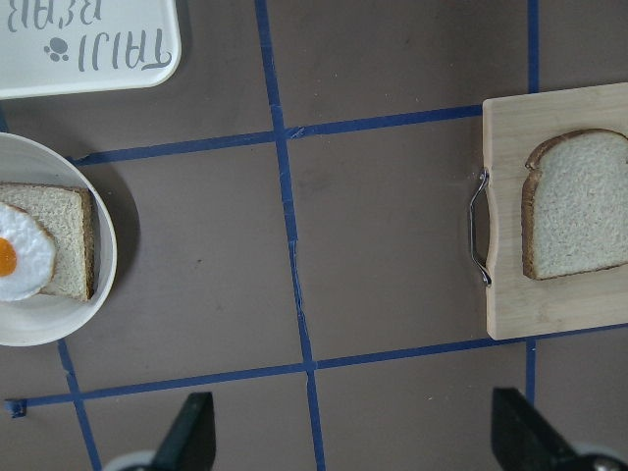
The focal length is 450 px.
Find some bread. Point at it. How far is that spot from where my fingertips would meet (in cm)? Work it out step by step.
Where the fingertips would meet: at (350, 403), depth ≈ 16.0 cm
Bread: at (574, 195), depth ≈ 41.9 cm
Ahead = object depth − fingertip depth = 41.9 − 16.0 = 25.9 cm
Right of the fingertips ≈ 22.5 cm
Down from the fingertips ≈ -9.4 cm
Total distance = √(ahead² + right² + down²) = √(25.9² + 22.5² + (-9.4)²) = 35.6 cm
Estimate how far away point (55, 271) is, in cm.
42.0
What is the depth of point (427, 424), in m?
0.50
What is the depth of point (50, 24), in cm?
38.4
